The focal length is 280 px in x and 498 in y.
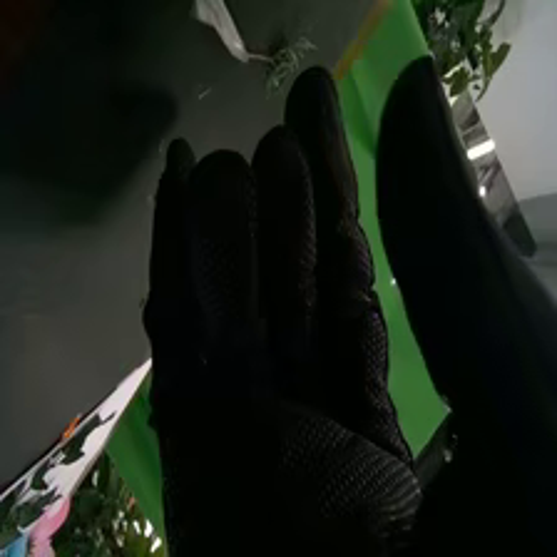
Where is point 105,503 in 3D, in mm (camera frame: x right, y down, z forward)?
(-1580, 1150, 2507)

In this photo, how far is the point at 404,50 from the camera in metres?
1.39

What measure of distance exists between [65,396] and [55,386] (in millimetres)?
27

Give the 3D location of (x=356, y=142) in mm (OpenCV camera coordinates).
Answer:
(371, -368, 1375)

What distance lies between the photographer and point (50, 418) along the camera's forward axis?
20.2cm

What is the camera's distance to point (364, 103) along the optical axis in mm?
1377

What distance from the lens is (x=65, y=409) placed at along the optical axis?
217mm

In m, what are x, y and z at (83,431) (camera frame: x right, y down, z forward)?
(-0.212, 0.093, 0.298)

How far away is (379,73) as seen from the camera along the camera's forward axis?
1.38 m

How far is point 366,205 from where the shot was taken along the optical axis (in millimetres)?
1376

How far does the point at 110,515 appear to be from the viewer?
8.357ft

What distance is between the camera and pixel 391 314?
1.41 m

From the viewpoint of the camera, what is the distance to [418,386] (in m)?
1.42
